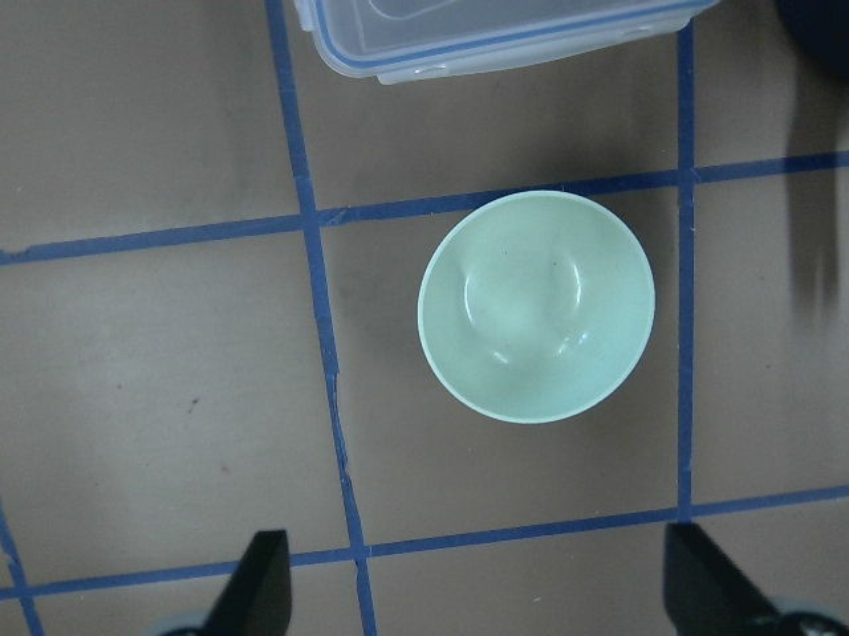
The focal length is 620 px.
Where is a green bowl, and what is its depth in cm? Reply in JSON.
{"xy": [537, 292], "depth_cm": 39.6}
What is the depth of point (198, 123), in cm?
36.7
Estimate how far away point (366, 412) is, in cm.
42.1
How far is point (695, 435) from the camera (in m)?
0.435
